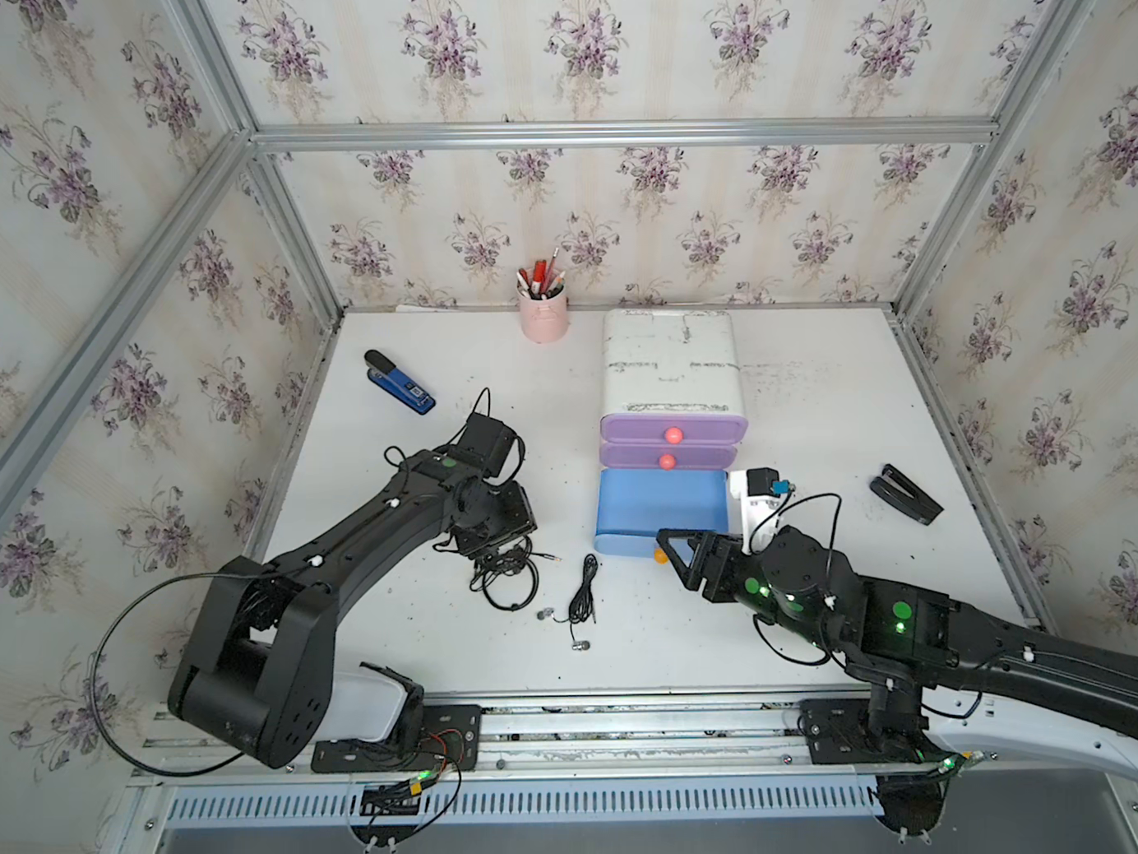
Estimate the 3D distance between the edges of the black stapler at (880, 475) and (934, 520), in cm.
9.7
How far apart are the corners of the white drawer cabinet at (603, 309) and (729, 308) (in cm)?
18.9
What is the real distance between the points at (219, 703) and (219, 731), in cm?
1.7
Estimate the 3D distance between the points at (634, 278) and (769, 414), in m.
0.382
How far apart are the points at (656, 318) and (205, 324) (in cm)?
67.1
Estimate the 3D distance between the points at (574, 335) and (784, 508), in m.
0.651
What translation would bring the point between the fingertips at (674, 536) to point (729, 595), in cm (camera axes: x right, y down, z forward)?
4.8, 3.9, -8.3
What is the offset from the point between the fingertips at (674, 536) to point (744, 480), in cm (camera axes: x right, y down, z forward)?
6.9, -7.7, -5.7
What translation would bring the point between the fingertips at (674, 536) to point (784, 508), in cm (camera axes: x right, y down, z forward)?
10.4, -5.3, -8.9
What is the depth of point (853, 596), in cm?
51.7
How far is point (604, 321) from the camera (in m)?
0.914
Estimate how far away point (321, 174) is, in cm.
102.9
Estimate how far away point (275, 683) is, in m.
0.416
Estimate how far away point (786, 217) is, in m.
1.124
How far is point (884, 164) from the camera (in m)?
1.043
